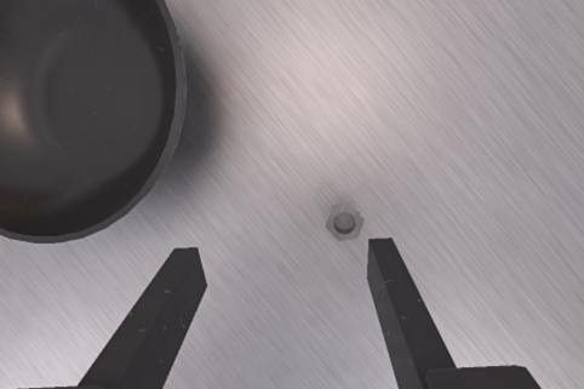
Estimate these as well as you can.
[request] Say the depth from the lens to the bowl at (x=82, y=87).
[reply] about 136 mm
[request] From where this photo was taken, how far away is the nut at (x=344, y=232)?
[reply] about 127 mm
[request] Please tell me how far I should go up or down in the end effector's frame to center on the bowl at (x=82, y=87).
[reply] 50 mm up
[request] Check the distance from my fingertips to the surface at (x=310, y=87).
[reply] about 82 mm
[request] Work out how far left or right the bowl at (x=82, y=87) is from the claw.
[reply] 107 mm left
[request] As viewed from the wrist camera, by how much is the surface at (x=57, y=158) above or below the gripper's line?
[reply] 16 mm up
